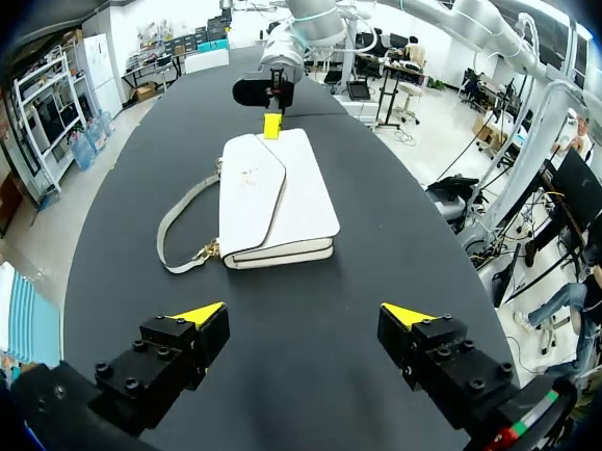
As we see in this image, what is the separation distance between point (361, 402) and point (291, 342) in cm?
10.5

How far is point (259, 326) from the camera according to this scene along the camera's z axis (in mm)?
222

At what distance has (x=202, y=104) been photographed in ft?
2.02

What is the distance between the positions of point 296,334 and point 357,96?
2.15 m

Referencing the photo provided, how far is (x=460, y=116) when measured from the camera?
3.10 meters

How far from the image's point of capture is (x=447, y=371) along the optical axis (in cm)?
4.8

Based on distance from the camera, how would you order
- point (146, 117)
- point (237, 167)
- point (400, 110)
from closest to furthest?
1. point (237, 167)
2. point (146, 117)
3. point (400, 110)

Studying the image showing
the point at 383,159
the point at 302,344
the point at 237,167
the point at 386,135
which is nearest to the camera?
the point at 302,344

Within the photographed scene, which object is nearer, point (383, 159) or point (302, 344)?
point (302, 344)

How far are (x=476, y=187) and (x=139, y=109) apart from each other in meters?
4.96

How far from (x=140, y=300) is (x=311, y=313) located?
0.23 metres

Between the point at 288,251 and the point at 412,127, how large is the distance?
110.25 inches

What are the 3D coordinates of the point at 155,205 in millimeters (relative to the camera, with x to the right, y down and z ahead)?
(-258, -38, 328)

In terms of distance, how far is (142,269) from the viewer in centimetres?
25.2

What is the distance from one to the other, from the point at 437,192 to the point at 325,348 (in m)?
1.11

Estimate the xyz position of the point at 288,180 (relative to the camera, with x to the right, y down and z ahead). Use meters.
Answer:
(-0.015, -0.055, 0.263)

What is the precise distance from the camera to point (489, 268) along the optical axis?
2.455 feet

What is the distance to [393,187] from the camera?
1.217ft

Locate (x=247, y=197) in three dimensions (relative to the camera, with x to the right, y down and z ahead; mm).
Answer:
(-60, -31, 243)

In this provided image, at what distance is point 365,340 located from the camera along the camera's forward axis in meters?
0.21

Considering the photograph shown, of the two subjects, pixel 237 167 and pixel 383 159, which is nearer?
pixel 237 167

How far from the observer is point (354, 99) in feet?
5.92

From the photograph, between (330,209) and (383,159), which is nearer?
(330,209)
